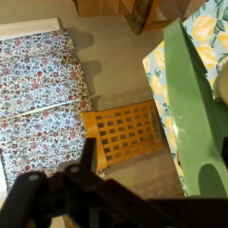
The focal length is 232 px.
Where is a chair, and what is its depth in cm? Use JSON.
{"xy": [94, 126], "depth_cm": 162.4}
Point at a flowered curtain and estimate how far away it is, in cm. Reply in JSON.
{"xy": [35, 108], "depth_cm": 165.3}
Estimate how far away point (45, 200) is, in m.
0.11
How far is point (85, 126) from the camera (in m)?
1.61
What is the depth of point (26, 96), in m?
1.65
